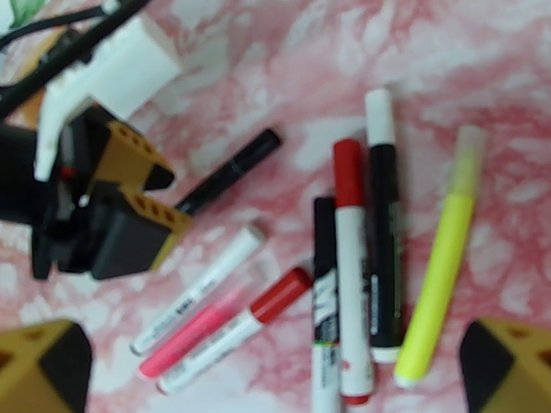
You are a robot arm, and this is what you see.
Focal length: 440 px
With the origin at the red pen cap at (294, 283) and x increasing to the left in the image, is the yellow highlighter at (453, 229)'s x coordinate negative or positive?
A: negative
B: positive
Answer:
A: negative
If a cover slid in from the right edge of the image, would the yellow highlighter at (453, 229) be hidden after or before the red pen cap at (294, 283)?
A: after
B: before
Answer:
B: before
